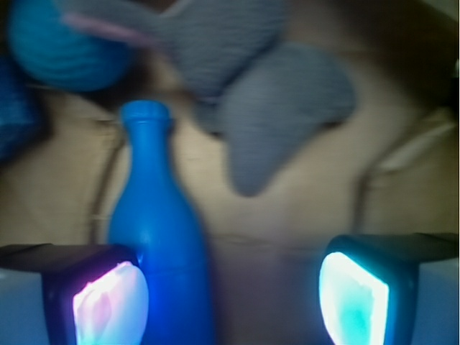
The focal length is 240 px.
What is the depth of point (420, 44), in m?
0.09
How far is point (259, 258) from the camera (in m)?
0.09
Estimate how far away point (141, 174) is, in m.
0.08
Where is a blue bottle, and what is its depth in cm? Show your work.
Location: (154, 219)
Endpoints: (108, 240), (195, 216)
Span in pixels = √((195 - 108)² + (240 - 216)²) = 90 px
Actual span ≈ 3.0 cm
Distance from the camera = focal length · actual span / span in pixels = 240 · 3.0 / 90 = 8.0 cm
